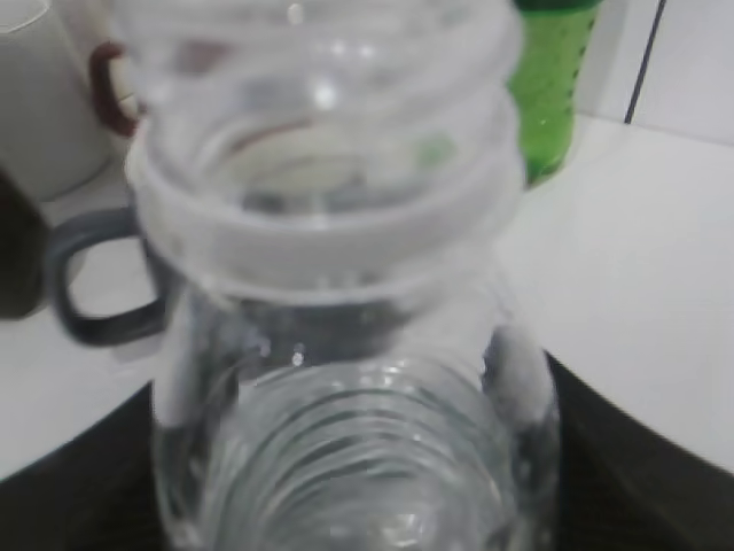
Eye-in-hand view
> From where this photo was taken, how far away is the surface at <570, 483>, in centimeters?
8.1 centimeters
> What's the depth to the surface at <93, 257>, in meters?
0.288 meters
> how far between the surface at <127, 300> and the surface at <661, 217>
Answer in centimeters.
24.9 centimeters
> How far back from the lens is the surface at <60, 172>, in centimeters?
32.8 centimeters
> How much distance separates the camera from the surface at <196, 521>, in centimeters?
9.6 centimeters
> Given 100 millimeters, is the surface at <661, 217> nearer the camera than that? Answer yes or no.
No
